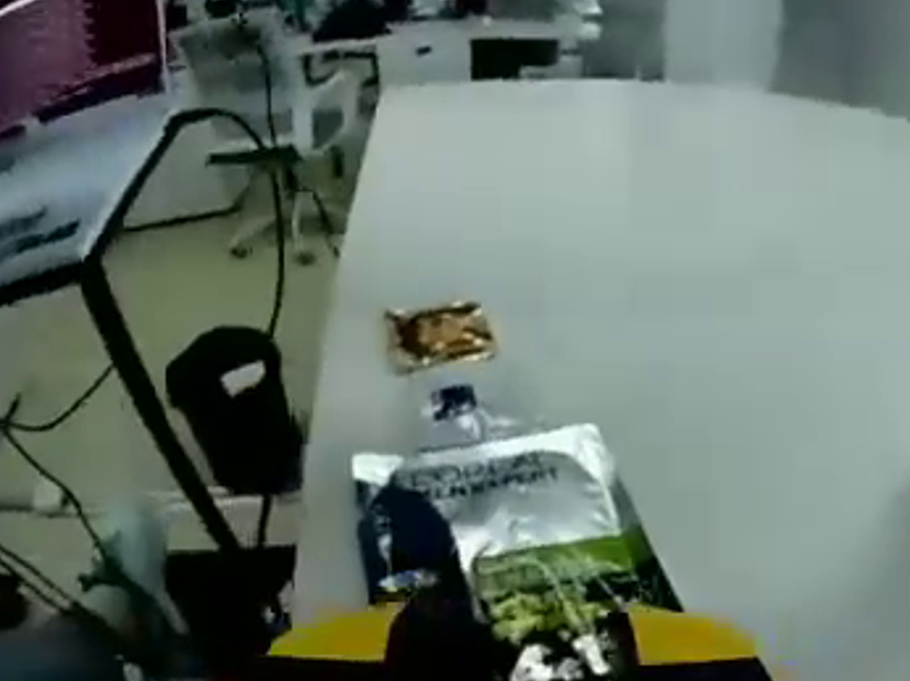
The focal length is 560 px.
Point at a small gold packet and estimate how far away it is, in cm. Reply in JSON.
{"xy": [453, 332], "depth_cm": 33.8}
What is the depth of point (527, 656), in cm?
18.2
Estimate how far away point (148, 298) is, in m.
1.842
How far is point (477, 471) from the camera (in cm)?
25.2
